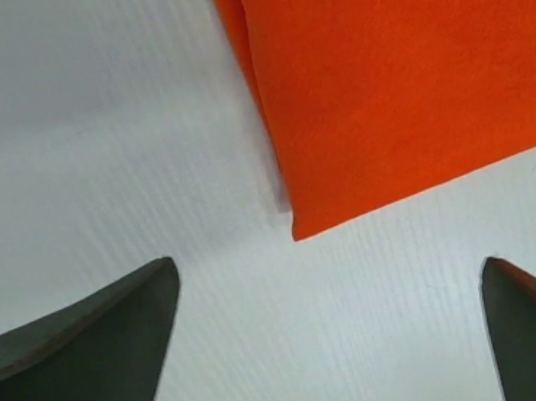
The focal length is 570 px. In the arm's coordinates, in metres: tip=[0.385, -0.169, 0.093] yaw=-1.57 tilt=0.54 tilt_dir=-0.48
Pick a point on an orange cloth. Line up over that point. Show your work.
Orange cloth: at (437, 10)
Where the gripper would land: (283, 188)
Offset right in the picture ≈ 0.055 m
Offset up in the picture ≈ 0.058 m
Picture right, in the arm's axes = (cos(yaw), sin(yaw)) = (cos(-1.57), sin(-1.57)) = (0.001, -1.000)
Picture up, in the arm's axes = (-sin(yaw), cos(yaw)) = (1.000, 0.001)
Move = offset right × picture right + offset up × picture up = 0.055 × (0.001, -1.000) + 0.058 × (1.000, 0.001) = (0.058, -0.055) m
Target = tip + move = (0.385, -0.169) + (0.058, -0.055) = (0.443, -0.224) m
Length of the move = √(0.058² + (-0.055)²) = 0.080 m
Lined up before moving (within 0.02 m)? 0.080 ≥ 0.02, so no
